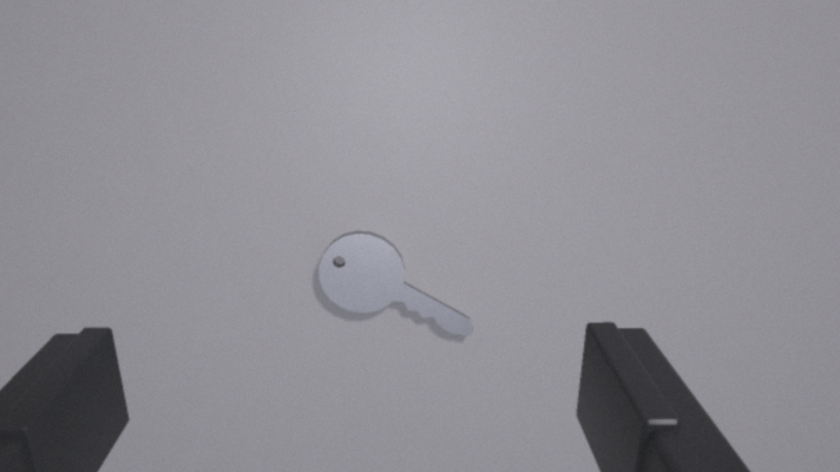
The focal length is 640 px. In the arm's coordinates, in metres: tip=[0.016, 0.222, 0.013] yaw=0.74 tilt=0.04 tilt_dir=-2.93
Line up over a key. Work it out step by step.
Key: pixel (379, 281)
Where the gripper would land: (370, 258)
Gap right in the image ≈ 0.002 m
Gap up in the image ≈ -0.008 m
Image right, in the arm's axes = (cos(yaw), sin(yaw)) = (cos(0.74), sin(0.74)) = (0.738, 0.674)
Image up, in the arm's axes = (-sin(yaw), cos(yaw)) = (-0.674, 0.738)
Move = gap right × image right + gap up × image up = 0.002 × (0.738, 0.674) + (-0.008) × (-0.674, 0.738) = (0.007, -0.005) m
Target = tip + move = (0.016, 0.222) + (0.007, -0.005) = (0.023, 0.217) m
Length of the move = √(0.007² + (-0.005)²) = 0.009 m
Lined up before moving (within 0.02 m)? 0.009 < 0.02, so yes
